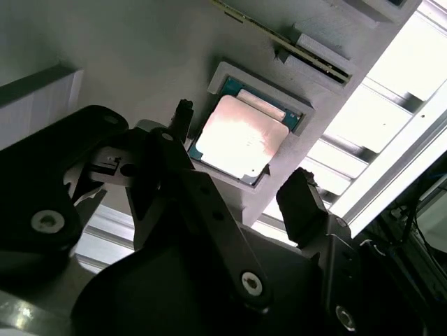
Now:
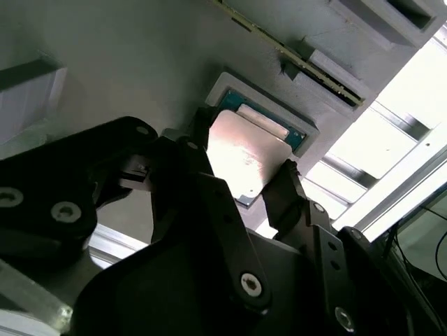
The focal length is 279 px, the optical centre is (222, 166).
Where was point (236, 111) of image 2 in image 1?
[236, 96]
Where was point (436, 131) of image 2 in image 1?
[431, 103]
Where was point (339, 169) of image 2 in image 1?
[340, 147]
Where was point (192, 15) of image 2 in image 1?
[189, 12]
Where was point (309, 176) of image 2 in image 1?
[310, 154]
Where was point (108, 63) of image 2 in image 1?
[118, 63]
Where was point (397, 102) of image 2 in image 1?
[388, 77]
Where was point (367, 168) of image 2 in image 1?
[366, 144]
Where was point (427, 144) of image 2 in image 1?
[422, 116]
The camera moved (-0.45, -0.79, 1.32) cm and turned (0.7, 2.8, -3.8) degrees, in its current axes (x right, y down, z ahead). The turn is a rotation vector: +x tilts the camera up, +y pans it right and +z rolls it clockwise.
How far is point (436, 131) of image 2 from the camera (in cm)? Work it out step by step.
Same point in image 1: (431, 103)
Lens distortion: small
Without the rotation = (431, 103) rotated by (-0.7, -2.8, 3.8) degrees = (413, 122)
Shift in x = 413 − 436 = -23 px
Pixels from centre = 413 − 222 = 191 px
Depth = (focal length × move right − pixels from centre × move ahead) / shift = (279 × (-0.45) − 191 × 1.32) / (-23) = (-125.55 − 252.12) / (-23) = -377.67 / (-23) = 16.4 cm
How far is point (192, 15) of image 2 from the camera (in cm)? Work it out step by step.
Same point in image 1: (189, 12)
Lens distortion: small
Without the rotation = (189, 12) rotated by (-0.7, -2.8, 3.8) degrees = (186, 13)
Shift in x = 186 − 192 = -6 px, too small to triangulate
Estimated depth ≈ 12.5 cm
